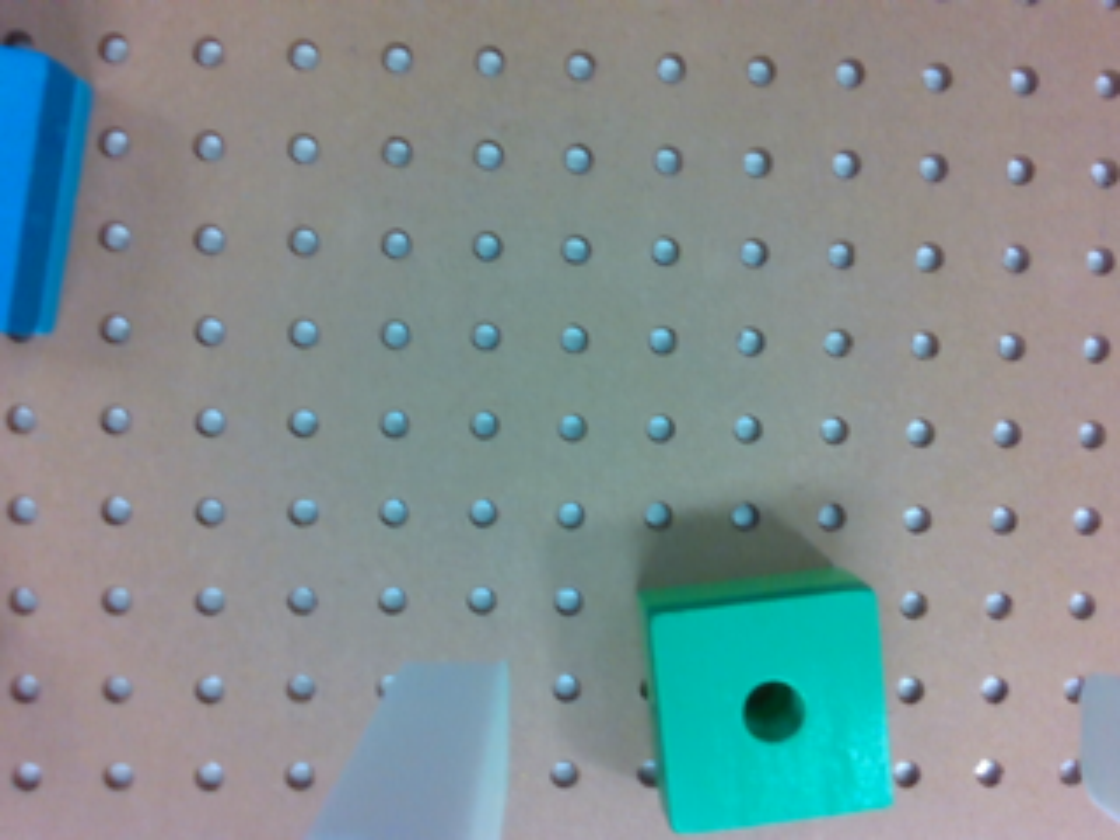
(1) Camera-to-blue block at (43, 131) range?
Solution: Measured from the camera, the blue block at (43, 131) is 10.5 inches away.
